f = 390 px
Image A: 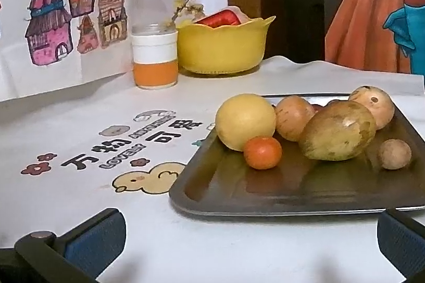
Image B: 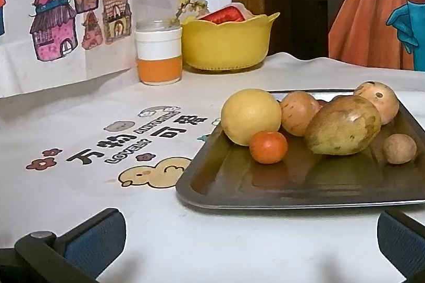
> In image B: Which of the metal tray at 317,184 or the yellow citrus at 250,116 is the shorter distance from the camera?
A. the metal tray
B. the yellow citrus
A
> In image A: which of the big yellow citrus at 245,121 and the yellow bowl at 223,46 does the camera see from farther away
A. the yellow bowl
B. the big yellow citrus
A
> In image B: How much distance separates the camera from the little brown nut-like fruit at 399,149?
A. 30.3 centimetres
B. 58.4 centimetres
A
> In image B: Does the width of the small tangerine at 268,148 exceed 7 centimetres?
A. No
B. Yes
A
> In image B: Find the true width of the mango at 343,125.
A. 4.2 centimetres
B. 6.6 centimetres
B
